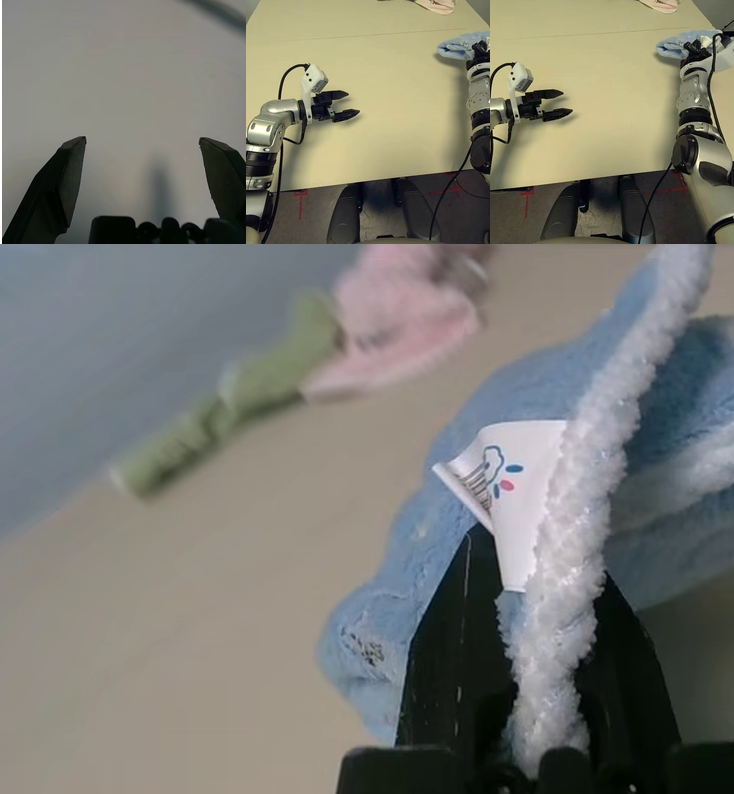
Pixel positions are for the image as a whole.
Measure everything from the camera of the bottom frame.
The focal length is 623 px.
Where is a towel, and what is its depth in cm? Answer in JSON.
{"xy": [714, 462], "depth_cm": 10.9}
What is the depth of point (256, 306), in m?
1.03
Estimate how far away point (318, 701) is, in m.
0.27
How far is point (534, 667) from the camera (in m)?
0.08
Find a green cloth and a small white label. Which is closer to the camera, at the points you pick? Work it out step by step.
Green cloth: pixel (217, 414), depth ≈ 64.3 cm
Small white label: pixel (501, 477), depth ≈ 11.3 cm
Compare the depths: 11.3 < 64.3
Answer: small white label
